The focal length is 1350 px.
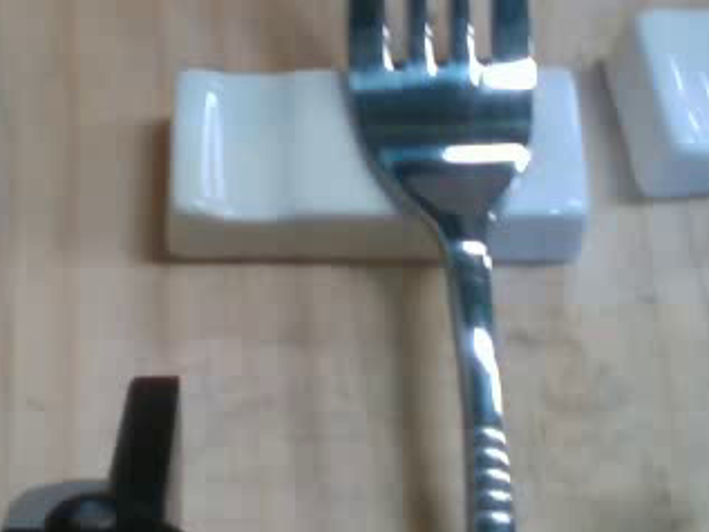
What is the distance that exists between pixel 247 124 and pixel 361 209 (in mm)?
26

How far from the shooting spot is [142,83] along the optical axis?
259 millimetres

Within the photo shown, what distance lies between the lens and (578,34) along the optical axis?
0.887 ft

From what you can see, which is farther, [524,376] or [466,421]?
[524,376]

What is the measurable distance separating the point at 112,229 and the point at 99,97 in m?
0.029

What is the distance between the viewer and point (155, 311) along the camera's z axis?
23.9 cm

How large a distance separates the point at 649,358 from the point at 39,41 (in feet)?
0.424

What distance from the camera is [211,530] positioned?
0.732 ft

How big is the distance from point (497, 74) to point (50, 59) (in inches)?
3.44

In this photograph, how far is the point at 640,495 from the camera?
0.760 feet

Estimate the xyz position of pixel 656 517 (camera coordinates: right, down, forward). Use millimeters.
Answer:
(49, 41, 231)

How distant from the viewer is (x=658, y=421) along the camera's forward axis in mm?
237

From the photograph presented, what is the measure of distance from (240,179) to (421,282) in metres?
0.038

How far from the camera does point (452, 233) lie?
23.0 centimetres

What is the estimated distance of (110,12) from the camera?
0.870ft

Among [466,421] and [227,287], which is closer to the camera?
[466,421]

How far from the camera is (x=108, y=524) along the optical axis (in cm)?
12.9

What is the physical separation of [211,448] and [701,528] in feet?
0.265

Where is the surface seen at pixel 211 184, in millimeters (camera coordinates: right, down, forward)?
(-25, -14, 232)

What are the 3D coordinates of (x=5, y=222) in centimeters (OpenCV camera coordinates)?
(-6.4, -0.8, 24.4)
